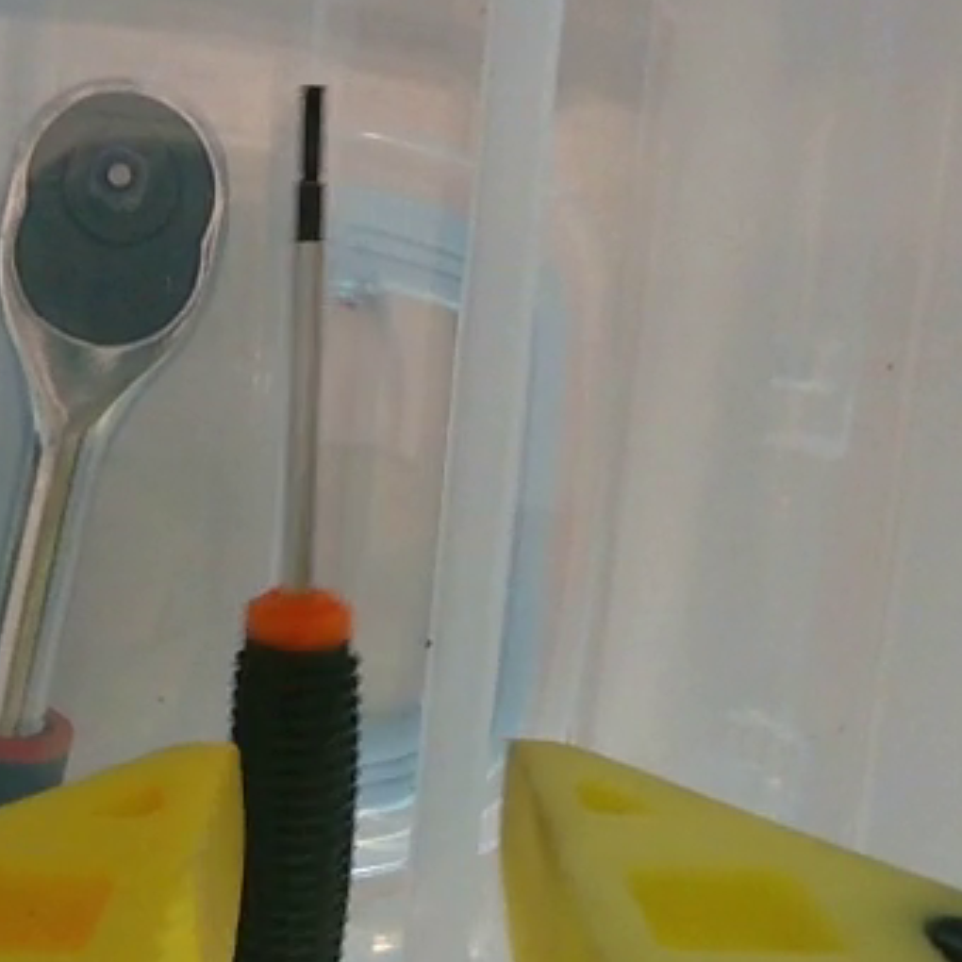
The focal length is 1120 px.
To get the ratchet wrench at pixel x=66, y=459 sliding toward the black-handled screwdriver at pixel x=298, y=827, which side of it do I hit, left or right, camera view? left
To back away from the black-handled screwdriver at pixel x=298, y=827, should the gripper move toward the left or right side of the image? right
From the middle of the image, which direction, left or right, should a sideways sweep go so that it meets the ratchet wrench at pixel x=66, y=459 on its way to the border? left
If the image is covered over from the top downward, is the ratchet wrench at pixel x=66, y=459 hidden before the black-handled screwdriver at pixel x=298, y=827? yes
